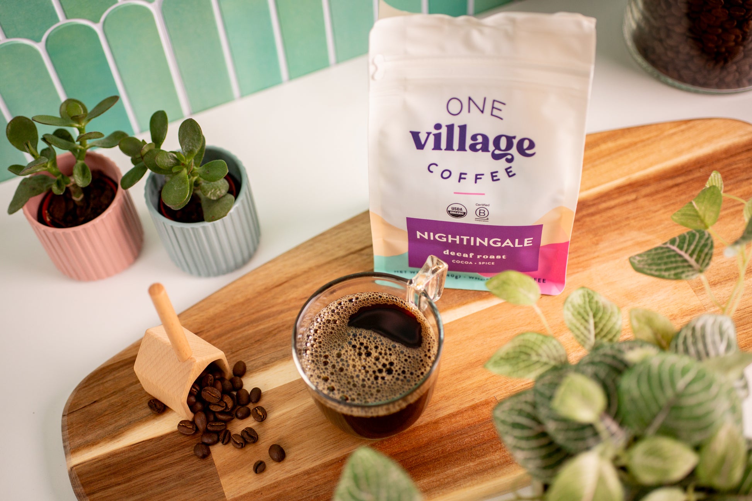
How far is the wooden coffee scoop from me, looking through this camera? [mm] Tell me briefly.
The camera is 598 mm from the wooden coffee scoop.
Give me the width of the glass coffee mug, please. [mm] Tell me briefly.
It's about 93 mm across.
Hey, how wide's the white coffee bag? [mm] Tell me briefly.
Somewhere near 132 mm.
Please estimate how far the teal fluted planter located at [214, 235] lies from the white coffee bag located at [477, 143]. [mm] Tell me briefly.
Just about 188 mm.
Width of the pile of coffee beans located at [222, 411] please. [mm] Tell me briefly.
It's about 65 mm across.
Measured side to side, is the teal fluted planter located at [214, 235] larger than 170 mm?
Nope
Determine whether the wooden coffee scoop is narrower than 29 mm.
Nope
